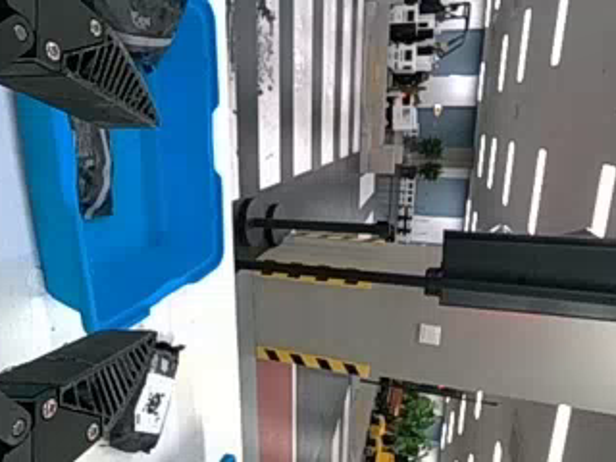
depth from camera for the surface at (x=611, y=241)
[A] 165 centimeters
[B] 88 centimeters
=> [A]
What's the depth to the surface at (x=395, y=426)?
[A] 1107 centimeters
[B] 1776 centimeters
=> [A]
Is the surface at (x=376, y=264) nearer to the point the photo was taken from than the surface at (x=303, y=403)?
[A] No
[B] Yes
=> [B]
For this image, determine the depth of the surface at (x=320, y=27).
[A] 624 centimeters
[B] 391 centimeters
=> [B]
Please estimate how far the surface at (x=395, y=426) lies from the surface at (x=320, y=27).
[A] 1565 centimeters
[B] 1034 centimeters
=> [B]
